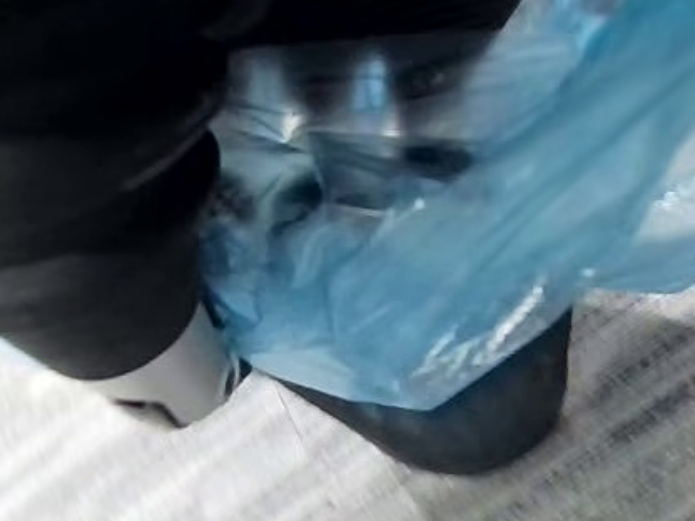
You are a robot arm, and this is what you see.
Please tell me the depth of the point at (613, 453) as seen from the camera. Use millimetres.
Depth: 348 mm.
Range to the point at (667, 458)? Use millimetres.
Roughly 338 mm from the viewpoint.
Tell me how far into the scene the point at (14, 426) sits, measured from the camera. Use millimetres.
Somewhere near 507 mm.
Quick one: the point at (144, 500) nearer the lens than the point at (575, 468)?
no
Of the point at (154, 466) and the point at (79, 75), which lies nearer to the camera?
The point at (79, 75) is nearer the lens.
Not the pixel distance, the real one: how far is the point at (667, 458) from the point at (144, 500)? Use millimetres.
Looks like 385 mm.
